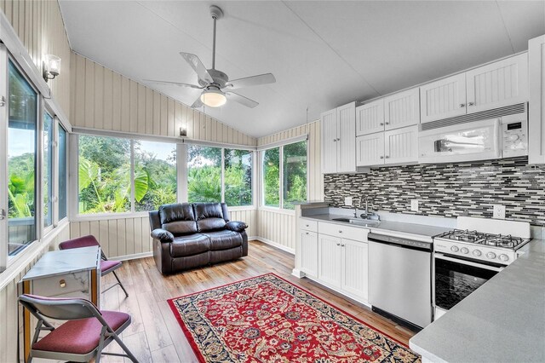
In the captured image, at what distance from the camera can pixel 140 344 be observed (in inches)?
82.6

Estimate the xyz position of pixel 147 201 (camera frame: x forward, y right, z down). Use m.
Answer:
(4.57, -2.36, 0.38)

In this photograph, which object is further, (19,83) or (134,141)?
(134,141)

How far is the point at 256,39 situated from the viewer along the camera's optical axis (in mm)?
2668

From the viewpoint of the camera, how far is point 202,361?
6.25 ft

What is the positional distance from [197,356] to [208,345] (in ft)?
0.47

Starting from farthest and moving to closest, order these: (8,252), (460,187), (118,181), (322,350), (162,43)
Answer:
(118,181), (162,43), (460,187), (322,350), (8,252)

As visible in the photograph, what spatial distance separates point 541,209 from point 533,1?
1.58 metres

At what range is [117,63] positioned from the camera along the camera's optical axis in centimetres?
390

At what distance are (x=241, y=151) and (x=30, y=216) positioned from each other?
4.10 metres

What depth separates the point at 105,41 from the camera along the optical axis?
11.2 feet

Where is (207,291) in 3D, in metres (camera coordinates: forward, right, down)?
(3.08, -0.83, 1.41)

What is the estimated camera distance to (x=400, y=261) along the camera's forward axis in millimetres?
2354

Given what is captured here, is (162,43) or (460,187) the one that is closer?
(460,187)

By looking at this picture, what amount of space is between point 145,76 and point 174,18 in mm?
1743

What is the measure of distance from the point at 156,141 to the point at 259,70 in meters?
2.62

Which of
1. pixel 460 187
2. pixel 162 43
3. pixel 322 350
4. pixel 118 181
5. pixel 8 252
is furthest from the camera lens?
pixel 118 181

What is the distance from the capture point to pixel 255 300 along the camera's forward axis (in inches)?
112

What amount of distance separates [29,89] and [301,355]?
305 centimetres

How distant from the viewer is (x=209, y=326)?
2.35 meters

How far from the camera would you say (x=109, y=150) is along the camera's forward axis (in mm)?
4258

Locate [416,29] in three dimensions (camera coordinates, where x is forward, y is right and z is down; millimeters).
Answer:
(2084, 1243, -1309)

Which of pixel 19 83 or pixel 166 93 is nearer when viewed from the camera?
pixel 19 83
